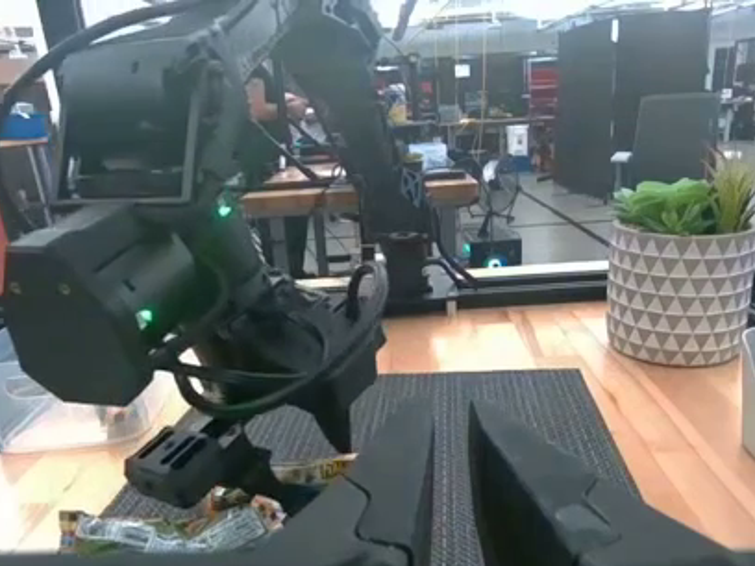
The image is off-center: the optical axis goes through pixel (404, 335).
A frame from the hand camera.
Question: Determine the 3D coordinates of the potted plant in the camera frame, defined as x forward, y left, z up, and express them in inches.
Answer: (21.1, -10.1, 3.4)

